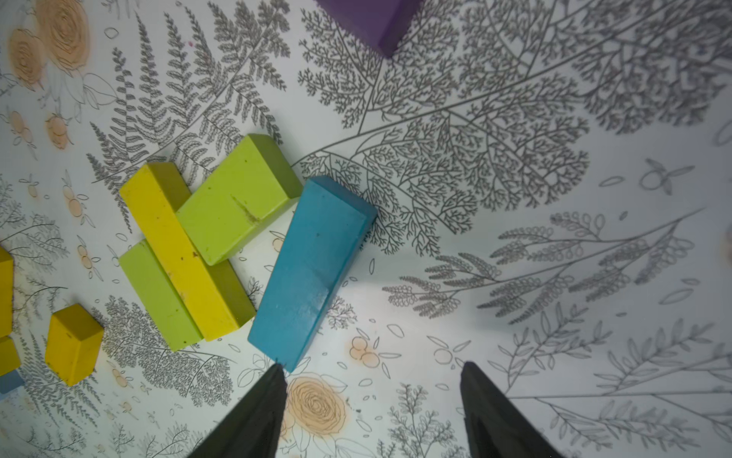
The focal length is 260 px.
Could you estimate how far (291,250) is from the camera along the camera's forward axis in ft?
0.37

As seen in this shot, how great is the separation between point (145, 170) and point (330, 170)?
0.310ft

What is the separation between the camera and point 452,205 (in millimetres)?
102

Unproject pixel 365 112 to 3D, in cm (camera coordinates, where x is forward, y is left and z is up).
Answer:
(10.3, 0.2, 4.4)

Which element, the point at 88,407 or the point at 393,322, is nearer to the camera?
the point at 393,322

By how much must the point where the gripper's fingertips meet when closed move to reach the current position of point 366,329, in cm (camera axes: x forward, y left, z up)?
(3.2, 0.2, 0.5)

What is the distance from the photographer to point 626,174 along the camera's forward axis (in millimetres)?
84

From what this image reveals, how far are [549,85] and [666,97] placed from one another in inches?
1.27

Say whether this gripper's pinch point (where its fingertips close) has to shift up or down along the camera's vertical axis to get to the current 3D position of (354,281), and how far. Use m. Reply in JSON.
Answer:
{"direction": "up", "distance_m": 0.028}

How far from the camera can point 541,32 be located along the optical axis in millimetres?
82

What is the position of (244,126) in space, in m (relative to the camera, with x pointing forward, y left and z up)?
(0.119, 0.058, 0.045)

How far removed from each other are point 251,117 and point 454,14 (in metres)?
0.09

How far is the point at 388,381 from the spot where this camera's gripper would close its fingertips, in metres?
0.04

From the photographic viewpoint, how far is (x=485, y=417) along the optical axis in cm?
7.5

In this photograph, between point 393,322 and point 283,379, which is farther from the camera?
point 393,322

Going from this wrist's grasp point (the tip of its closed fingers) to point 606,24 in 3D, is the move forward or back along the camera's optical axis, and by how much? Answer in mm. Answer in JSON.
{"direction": "back", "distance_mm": 18}

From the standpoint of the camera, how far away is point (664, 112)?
7.8 centimetres

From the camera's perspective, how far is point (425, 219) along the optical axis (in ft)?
0.35

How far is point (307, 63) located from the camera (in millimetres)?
105

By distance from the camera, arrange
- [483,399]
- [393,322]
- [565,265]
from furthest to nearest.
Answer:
[393,322]
[565,265]
[483,399]

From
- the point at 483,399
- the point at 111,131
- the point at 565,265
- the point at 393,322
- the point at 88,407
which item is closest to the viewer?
the point at 483,399

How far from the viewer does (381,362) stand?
13.0cm

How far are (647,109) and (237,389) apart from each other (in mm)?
234

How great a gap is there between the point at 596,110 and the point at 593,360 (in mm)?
87

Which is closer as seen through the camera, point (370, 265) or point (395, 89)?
point (395, 89)

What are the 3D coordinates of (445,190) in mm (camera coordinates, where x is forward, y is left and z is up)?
(101, -30, 15)

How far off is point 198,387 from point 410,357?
0.16 m
